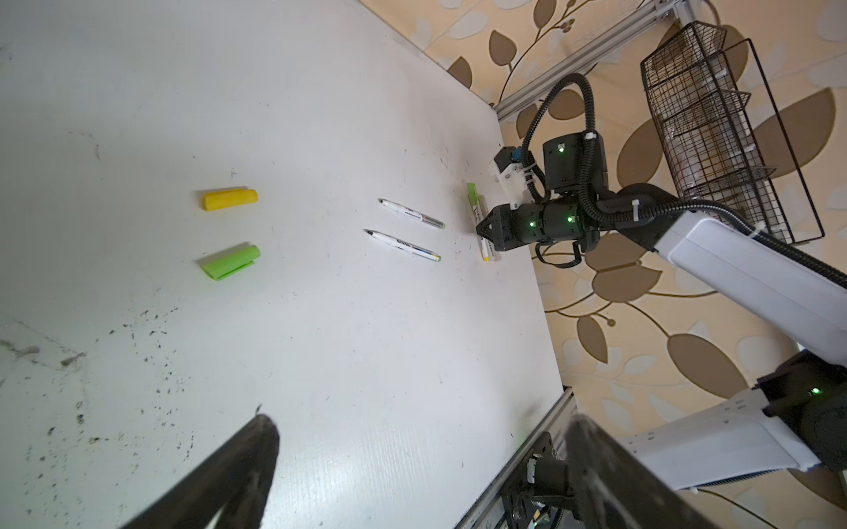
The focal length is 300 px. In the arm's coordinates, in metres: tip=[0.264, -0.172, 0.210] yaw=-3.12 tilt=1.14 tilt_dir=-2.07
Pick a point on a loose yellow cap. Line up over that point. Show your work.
Loose yellow cap: at (230, 199)
Going straight down, the gripper lands at: (218, 424)
Offset right in the image ≈ -0.036 m (measured parallel to the ground, though from here the point appears right of the landing spot)
Offset up in the image ≈ 0.160 m
Image right, in the arm's axes = (cos(yaw), sin(yaw)) = (cos(-3.12), sin(-3.12)) = (-1.000, -0.022)
Image up, in the arm's axes = (-sin(yaw), cos(yaw)) = (0.022, -1.000)
Move = offset right * image right + offset up * image up = -0.036 * (-1.000, -0.022) + 0.160 * (0.022, -1.000) = (0.040, -0.159) m
Target = tip + move = (0.264, -0.172) + (0.040, -0.159) = (0.304, -0.331) m
Length of the move = sqrt(0.040^2 + (-0.159)^2) = 0.164 m
Lined up before the move (within 0.02 m)? 0.164 >= 0.02, so no
